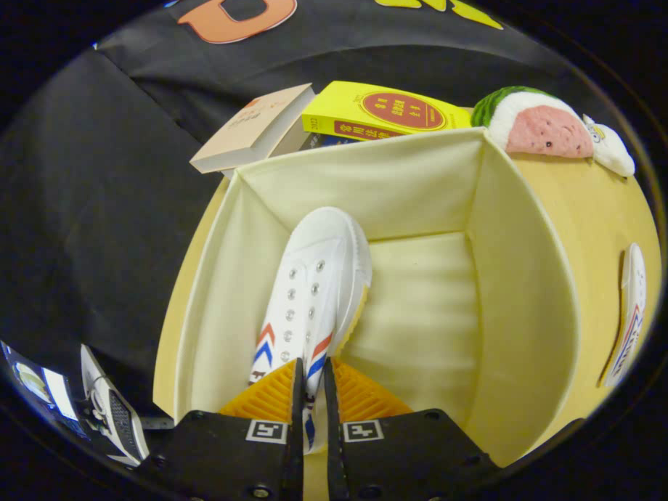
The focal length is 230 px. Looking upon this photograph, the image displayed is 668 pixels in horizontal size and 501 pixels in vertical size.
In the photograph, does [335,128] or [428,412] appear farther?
[335,128]

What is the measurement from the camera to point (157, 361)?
10.33 inches

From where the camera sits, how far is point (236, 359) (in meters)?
0.14

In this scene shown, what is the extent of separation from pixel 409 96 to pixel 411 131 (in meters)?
0.14

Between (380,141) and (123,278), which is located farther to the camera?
(123,278)

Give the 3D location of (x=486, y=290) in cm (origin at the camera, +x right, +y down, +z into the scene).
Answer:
(13.8, 4.0, 17.5)

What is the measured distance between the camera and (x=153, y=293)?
0.59m

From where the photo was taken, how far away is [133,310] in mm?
525

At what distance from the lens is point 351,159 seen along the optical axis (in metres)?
0.15

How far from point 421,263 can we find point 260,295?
0.17 meters

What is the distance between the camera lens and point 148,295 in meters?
0.58

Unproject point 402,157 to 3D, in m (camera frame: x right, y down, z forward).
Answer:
(0.048, -0.074, 0.147)

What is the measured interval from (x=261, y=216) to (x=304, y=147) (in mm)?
204

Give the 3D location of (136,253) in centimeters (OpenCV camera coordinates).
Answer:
(-60.6, 0.4, 53.0)

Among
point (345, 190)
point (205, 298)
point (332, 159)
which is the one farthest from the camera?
point (345, 190)

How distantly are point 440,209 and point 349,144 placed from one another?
0.350ft

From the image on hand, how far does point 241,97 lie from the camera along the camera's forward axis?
0.49 m

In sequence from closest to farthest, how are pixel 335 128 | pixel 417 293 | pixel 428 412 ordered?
pixel 428 412
pixel 417 293
pixel 335 128

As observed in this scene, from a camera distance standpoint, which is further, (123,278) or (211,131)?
(211,131)

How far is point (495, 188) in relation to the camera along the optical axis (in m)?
0.13

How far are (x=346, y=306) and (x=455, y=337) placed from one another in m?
0.13

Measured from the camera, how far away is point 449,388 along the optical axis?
6.25 inches

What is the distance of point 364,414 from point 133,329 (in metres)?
0.85
